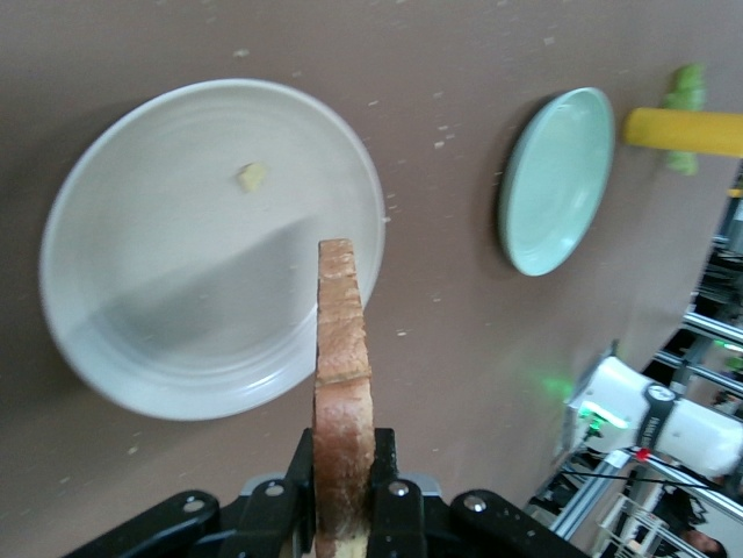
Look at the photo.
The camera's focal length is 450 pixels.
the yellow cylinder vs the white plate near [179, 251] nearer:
white plate
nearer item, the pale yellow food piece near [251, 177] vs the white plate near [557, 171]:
pale yellow food piece
